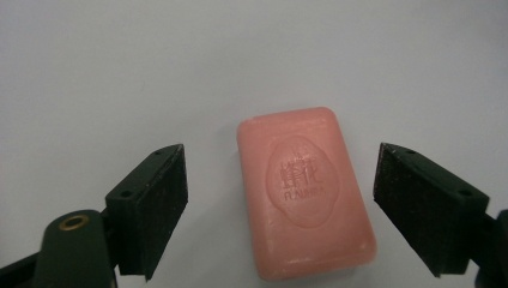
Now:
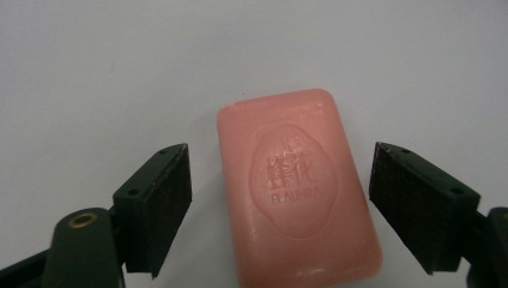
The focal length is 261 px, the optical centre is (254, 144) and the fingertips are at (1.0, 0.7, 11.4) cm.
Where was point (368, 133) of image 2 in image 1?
[366, 144]
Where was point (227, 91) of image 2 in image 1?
[243, 108]
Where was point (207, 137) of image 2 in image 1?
[226, 146]
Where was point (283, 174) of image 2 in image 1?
[294, 176]
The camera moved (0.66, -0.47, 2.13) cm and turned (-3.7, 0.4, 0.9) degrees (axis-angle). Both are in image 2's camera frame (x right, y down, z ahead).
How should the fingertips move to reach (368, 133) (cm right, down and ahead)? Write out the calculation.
Match in image 1: (366, 144)
Lens distortion: small
With the camera's turn undone = (366, 144) rotated by (3.7, -0.4, -0.9) degrees = (364, 125)
Disparity in y = 125 - 133 = -8 px, too small to triangulate
Depth ≈ 13.2 cm
Right of the camera = (x - centre x) × depth / focal length = (368 - 254) × 13.2 / 261 = 5.8 cm
Down from the camera = (y - centre y) × depth / focal length = (133 - 144) × 13.2 / 261 = -0.6 cm
Offset = (right, down, depth) - fingertips = (5.8, -0.6, 13.2) - (1.0, 0.7, 11.4) = (4.8, -1.3, 1.8) cm
Between the fingers? no
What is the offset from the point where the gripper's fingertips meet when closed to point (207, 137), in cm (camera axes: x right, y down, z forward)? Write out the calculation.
Match in image 1: (226, 146)
Lens distortion: small
With the camera's turn undone = (226, 146) rotated by (3.7, -0.4, -0.9) degrees = (224, 130)
Disparity in x = 224 - 207 = 17 px
Pixels from centre = 224 - 254 = -30 px
Depth = (focal length × move right - pixels from centre × move ahead) / disparity = (261 × 0.66 - (-30) × 2.13) / 17 = (172.26 - (-63.9)) / 17 = 236.16 / 17 = 13.9 cm
Right of the camera = (x - centre x) × depth / focal length = (207 - 254) × 13.9 / 261 = -2.5 cm
Down from the camera = (y - centre y) × depth / focal length = (137 - 144) × 13.9 / 261 = -0.4 cm
Offset = (right, down, depth) - fingertips = (-2.5, -0.4, 13.9) - (1.0, 0.7, 11.4) = (-3.5, -1.1, 2.5) cm
Between the fingers? no
